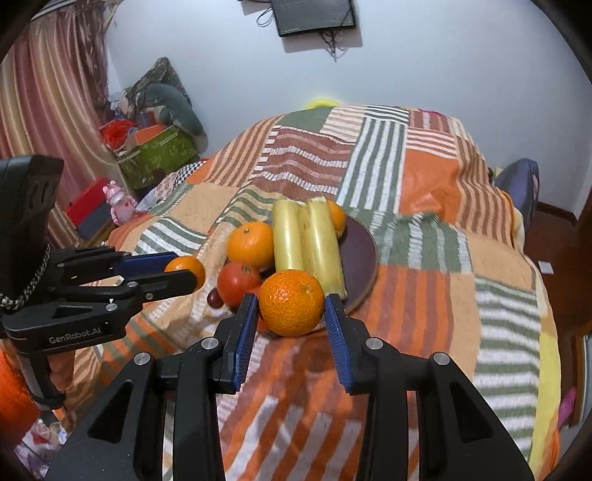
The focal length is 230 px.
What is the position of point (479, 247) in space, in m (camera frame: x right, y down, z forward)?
(0.255, 0.003, 0.229)

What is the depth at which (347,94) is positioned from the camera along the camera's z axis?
1.002m

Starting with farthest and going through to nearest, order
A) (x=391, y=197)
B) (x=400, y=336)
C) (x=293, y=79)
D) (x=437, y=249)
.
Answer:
(x=293, y=79), (x=391, y=197), (x=437, y=249), (x=400, y=336)

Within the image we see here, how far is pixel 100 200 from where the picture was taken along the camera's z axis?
764 millimetres

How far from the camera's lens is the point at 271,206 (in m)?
0.380

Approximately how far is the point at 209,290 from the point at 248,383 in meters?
0.135

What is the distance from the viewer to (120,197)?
2.530ft

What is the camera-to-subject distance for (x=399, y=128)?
436mm

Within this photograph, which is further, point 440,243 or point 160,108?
point 160,108

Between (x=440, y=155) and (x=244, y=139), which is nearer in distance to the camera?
(x=440, y=155)

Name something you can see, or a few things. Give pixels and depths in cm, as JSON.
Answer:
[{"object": "dark purple plate", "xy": [364, 244], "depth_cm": 26.6}, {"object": "small dark red fruit", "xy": [215, 298], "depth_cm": 25.8}]

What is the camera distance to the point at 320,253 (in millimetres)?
220

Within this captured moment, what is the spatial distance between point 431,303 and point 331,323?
0.163 metres

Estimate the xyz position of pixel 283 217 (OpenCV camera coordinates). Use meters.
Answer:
(-0.007, -0.032, 0.258)

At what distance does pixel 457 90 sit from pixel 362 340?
1.349m

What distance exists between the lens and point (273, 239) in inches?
10.31

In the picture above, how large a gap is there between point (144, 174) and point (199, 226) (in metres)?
1.262

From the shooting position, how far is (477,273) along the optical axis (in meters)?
0.204
